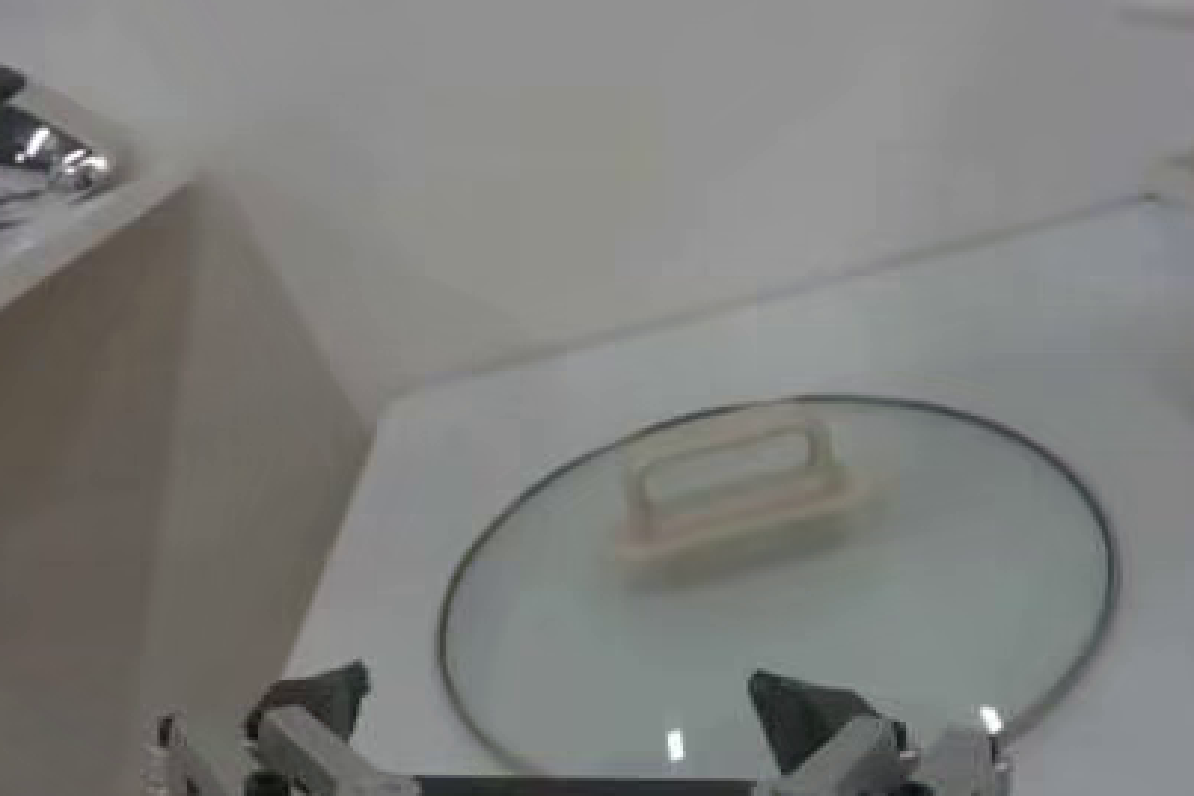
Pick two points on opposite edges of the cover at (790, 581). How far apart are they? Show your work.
Actual size: about 28.7 cm
Edge pixels: (434, 650), (1105, 520)
Size in pixels = sqrt((1105 - 434)^2 + (650 - 520)^2) = 683 px
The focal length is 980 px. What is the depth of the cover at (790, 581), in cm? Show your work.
Depth = focal length * actual size / size in pixels = 980 * 28.7 / 683 = 41.2 cm
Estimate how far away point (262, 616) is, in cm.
85.9
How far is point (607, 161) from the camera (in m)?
0.656
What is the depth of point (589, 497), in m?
0.520
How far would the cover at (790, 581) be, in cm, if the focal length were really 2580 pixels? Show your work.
Depth = focal length * actual size / size in pixels = 2580 * 28.7 / 683 = 108.4 cm
